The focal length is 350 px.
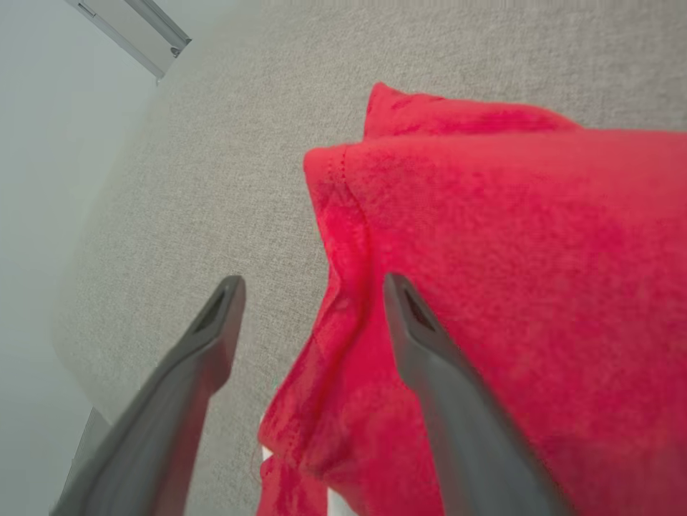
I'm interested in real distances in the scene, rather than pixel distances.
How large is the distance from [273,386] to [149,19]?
3.334 ft

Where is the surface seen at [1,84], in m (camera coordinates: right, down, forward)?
(-0.625, -0.320, 0.547)

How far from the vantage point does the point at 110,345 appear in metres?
0.272

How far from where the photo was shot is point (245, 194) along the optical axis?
9.05 inches

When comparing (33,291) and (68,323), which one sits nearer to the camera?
(68,323)

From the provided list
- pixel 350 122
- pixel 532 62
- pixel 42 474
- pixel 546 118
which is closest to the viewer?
pixel 546 118

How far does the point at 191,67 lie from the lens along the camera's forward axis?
1.287 ft

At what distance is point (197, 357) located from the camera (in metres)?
0.075

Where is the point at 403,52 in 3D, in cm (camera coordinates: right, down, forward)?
(3.3, -11.3, 19.7)

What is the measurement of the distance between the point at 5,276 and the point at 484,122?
77.9 centimetres

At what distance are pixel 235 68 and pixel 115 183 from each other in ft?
0.687

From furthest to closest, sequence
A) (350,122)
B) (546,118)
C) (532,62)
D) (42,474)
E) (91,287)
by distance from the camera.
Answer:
(42,474)
(91,287)
(350,122)
(532,62)
(546,118)

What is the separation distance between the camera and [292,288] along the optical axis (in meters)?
0.180

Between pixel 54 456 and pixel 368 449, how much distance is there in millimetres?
803

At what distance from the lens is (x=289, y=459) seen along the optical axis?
11.1cm

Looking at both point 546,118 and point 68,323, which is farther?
point 68,323

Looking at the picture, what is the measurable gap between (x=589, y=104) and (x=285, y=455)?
0.163 m

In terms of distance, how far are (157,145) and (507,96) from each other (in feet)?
1.109

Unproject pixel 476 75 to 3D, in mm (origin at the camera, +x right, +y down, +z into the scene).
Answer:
(60, -83, 166)

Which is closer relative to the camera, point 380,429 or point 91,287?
point 380,429

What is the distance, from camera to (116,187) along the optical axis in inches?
15.05

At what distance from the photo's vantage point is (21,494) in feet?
1.760

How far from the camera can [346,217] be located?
4.66 inches
